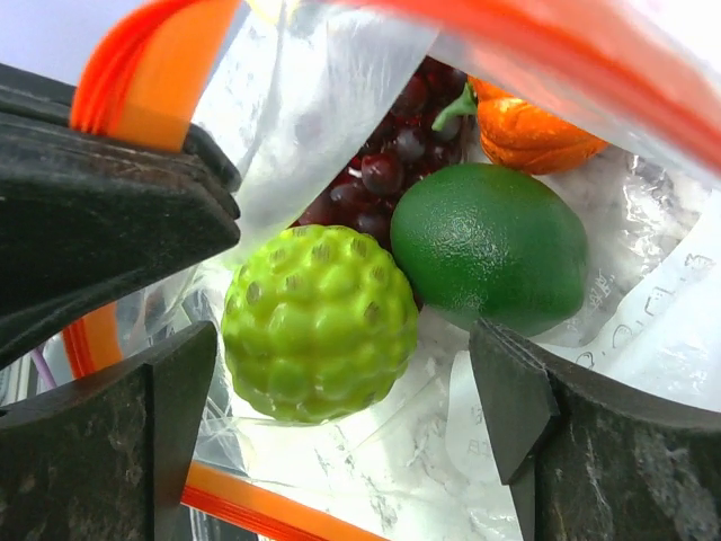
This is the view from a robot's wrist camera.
Input: Of the point at (238, 466) and the point at (38, 186), which sits deeper in the scene?
[1] the point at (238, 466)
[2] the point at (38, 186)
Output: 1
Input: Where along the depth axis is the point at (395, 436), counting from the camera?
[1] 0.232 metres
[2] 0.391 metres
[3] 0.137 metres
[4] 0.081 metres
Output: 1
Input: Would the point at (359, 267) be more than 0.2 metres from the camera in this shot?
[1] Yes
[2] No
Output: 2
Input: 0.17 metres: is the point at (113, 435) farther than that from the camera?
[1] Yes
[2] No
Output: 2
Input: Checking: how far is the point at (326, 201) from my camera right now?
[1] 0.208 metres
[2] 0.362 metres
[3] 0.119 metres
[4] 0.630 metres
Output: 1
Input: please estimate depth for the point at (637, 511)
[1] 0.065 metres
[2] 0.040 metres
[3] 0.016 metres
[4] 0.025 metres
Output: 1
Input: Between the point at (113, 435) and the point at (326, 201), how far is it?
[1] 0.293 metres
[2] 0.142 metres
Output: 2
